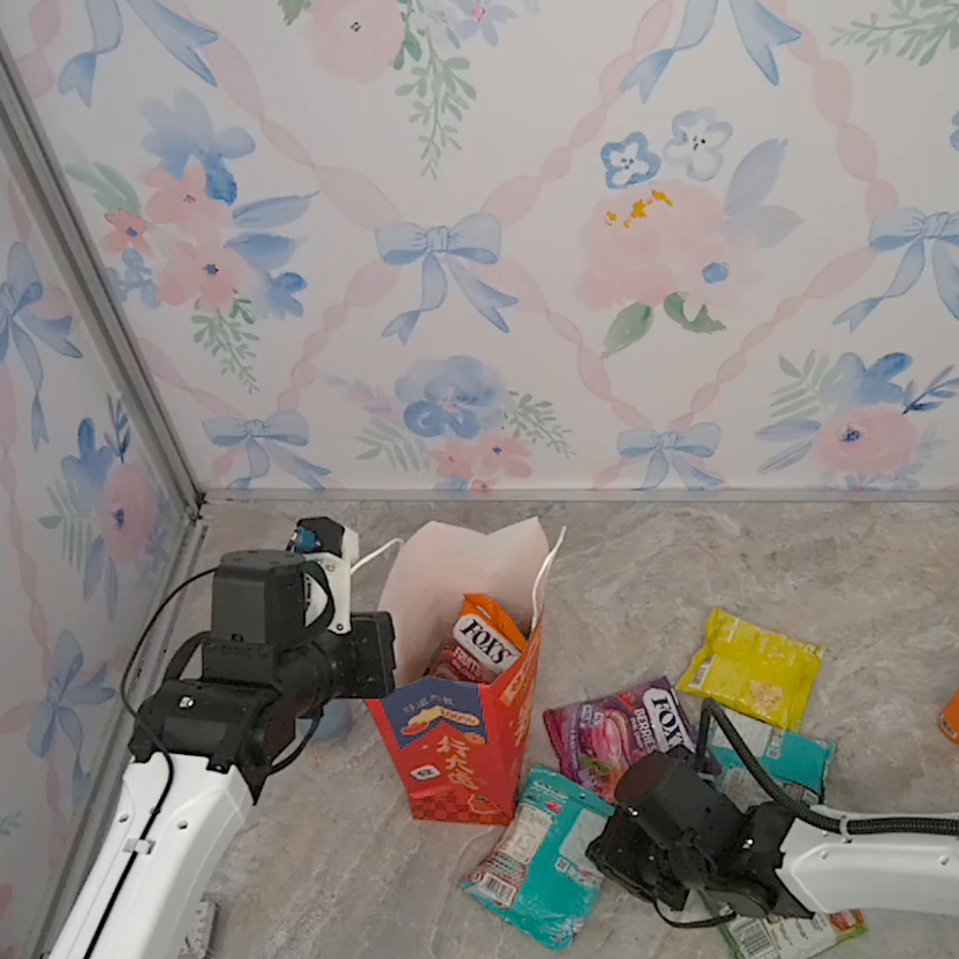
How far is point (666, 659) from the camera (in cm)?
106.1
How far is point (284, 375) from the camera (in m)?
1.116
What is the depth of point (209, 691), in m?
0.544
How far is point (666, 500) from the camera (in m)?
1.238
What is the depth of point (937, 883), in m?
0.529
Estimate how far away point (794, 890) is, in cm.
62.4
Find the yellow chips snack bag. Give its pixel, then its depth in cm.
(741, 667), 100.9 cm
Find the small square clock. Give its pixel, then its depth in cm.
(195, 946), 81.5 cm
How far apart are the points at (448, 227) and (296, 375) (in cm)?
29.1
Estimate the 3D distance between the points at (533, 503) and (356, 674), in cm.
58.5
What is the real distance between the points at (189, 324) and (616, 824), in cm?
78.1
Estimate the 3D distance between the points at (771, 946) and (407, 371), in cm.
79.3
